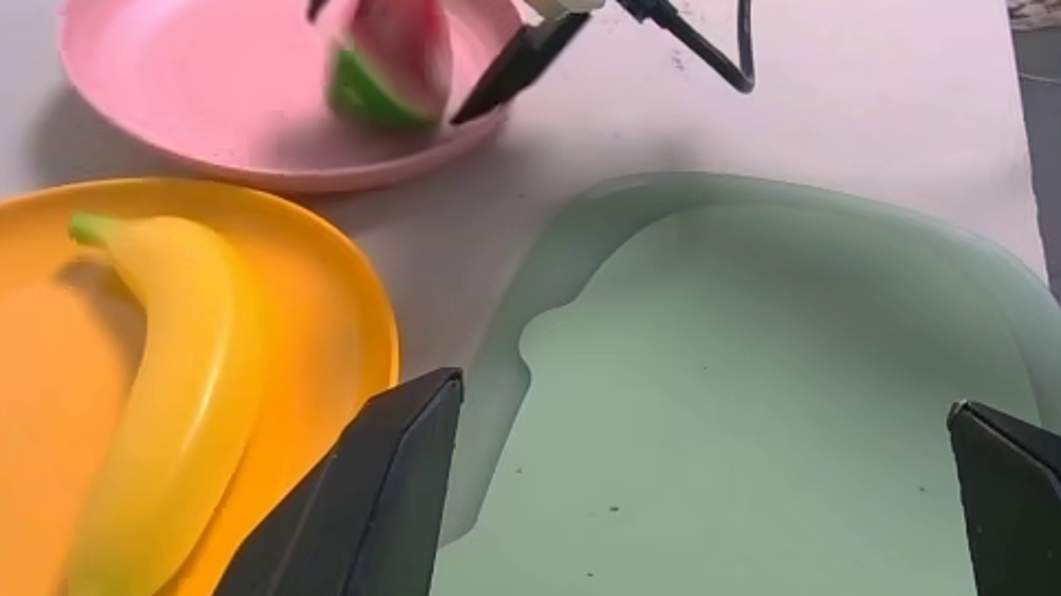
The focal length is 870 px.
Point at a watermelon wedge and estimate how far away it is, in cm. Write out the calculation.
Pixel: (388, 80)
Edge pixels: (355, 10), (449, 34)
Size in the image = √((449 − 355)² + (34 − 10)²) = 97 px
Real size ≈ 4.0 cm
Distance from the camera = focal length × real size / size in the image = 870 × 4.0 / 97 = 35.9 cm
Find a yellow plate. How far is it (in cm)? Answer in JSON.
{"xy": [36, 328], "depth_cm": 30.9}
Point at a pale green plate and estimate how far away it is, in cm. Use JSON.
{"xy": [707, 465], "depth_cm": 29.3}
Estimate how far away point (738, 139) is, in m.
0.415
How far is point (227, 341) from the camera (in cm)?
28.0
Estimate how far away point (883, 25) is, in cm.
49.8
